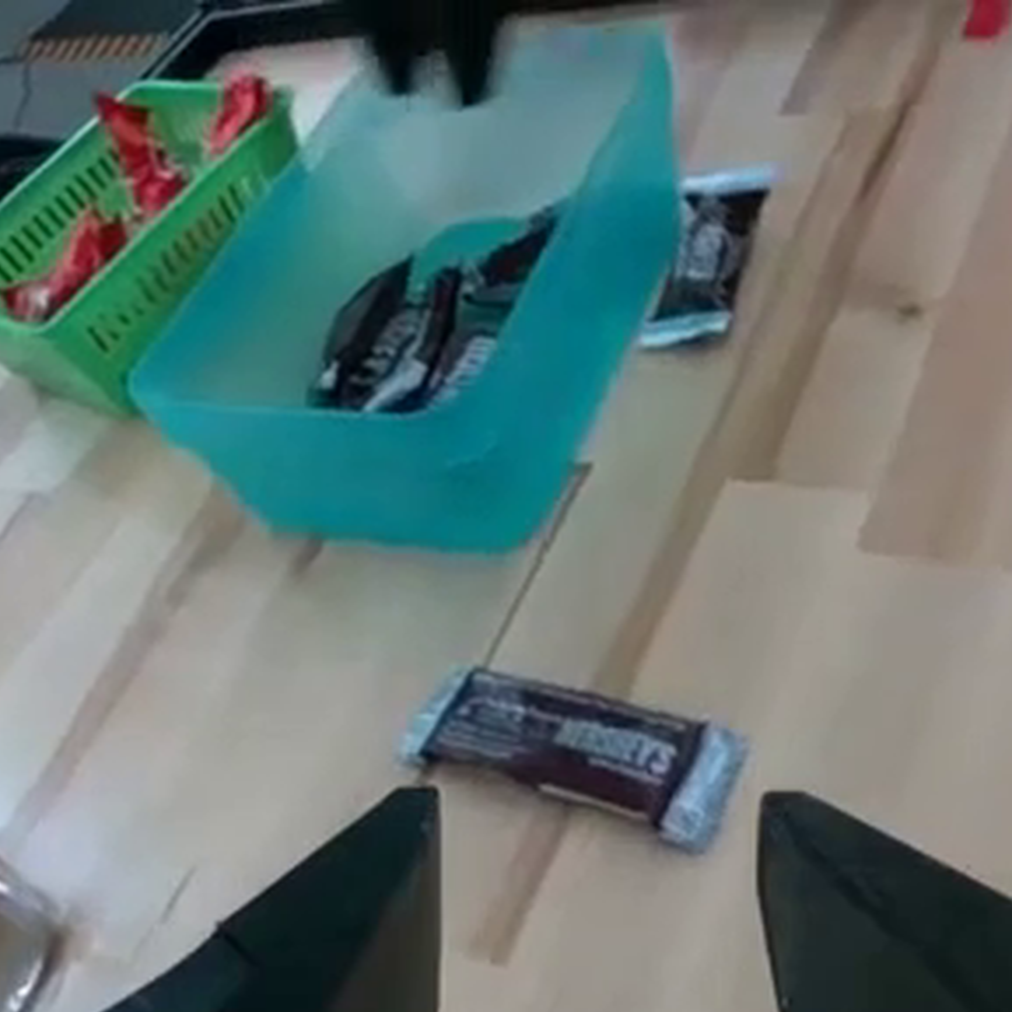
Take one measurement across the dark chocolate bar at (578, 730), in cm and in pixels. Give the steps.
True size ≈ 2.9 cm
Opposite edges: (558, 797), (590, 693)
Size in pixels = √((590 − 558)² + (797 − 693)²) = 109 px
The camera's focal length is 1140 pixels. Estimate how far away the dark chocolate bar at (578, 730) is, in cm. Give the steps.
Distance = focal length × true size / size in pixels = 1140 × 2.9 / 109 = 30.3 cm
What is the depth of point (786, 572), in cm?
30.5
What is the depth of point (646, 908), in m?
0.26
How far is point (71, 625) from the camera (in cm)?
39.3
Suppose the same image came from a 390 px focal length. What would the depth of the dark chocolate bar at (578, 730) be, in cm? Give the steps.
Distance = focal length × true size / size in pixels = 390 × 2.9 / 109 = 10.4 cm
